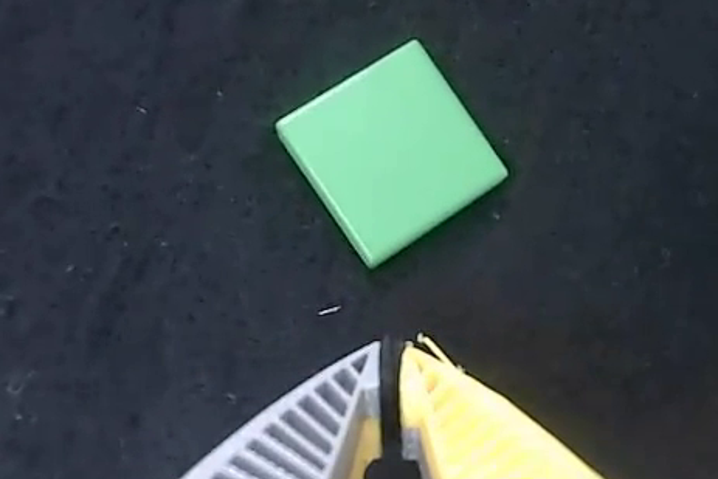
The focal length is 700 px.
Operator: For the green square at (393,154), is its width over 2 in?
a) No
b) Yes
Robot: a) No
